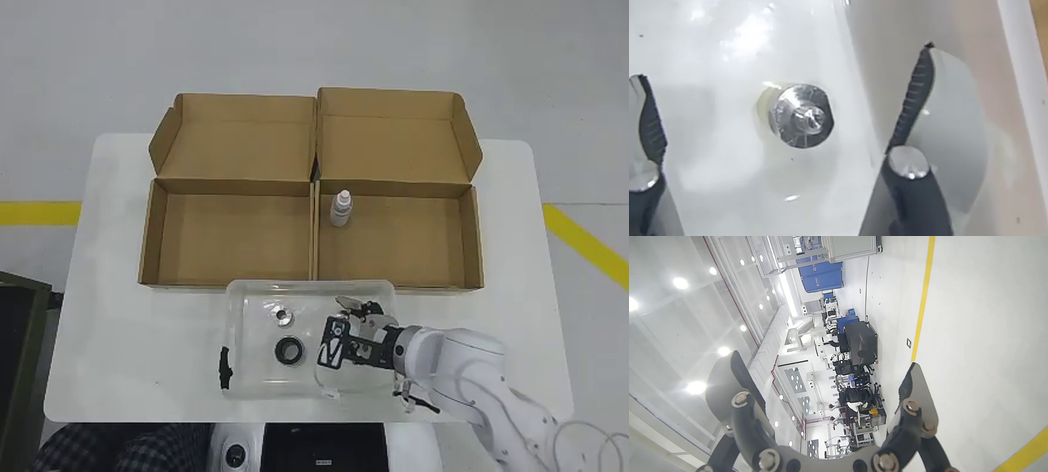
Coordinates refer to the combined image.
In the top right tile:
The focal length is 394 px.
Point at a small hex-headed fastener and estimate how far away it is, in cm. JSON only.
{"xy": [801, 126], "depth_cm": 14.7}
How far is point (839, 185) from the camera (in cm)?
20.4
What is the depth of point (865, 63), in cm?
20.1
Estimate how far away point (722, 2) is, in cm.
19.4
